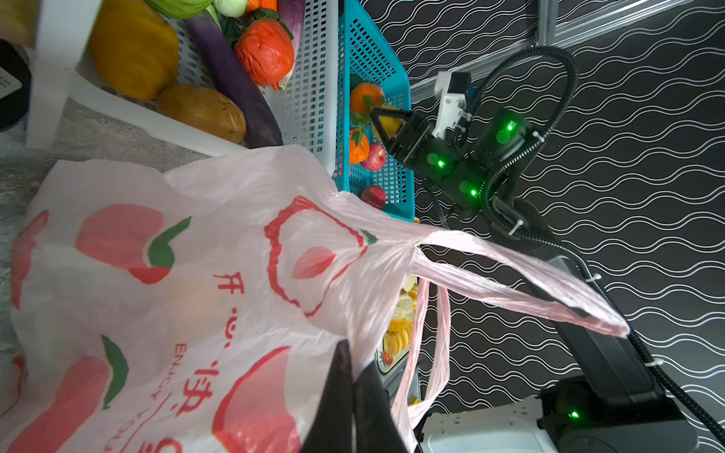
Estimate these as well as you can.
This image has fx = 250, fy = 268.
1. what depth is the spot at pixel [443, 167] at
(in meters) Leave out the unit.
0.350
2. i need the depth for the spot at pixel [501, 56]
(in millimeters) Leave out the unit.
652
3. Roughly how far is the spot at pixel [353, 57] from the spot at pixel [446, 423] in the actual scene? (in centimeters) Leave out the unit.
64.4
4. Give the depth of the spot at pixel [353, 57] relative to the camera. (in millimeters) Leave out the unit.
533
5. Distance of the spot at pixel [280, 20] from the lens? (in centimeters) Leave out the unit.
36.1
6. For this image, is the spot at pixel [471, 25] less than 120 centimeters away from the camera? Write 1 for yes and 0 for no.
1
